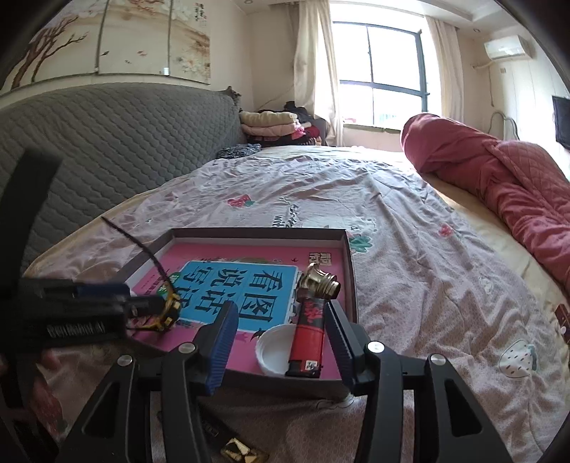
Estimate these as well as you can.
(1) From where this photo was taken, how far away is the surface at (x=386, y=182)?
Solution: 0.620 metres
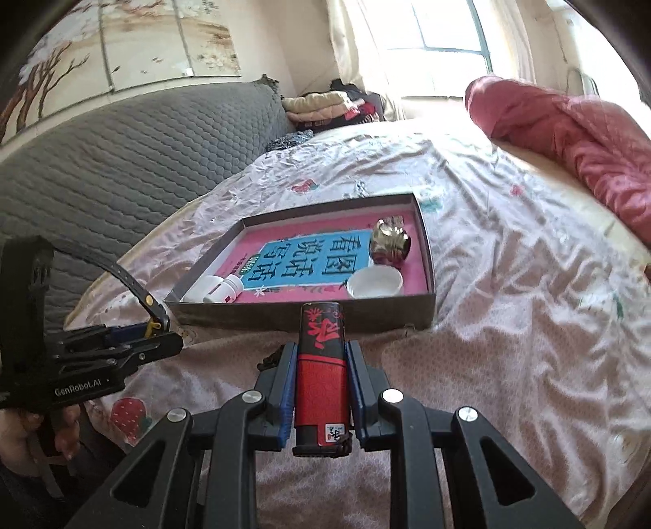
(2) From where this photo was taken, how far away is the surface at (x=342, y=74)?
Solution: 1.945 metres
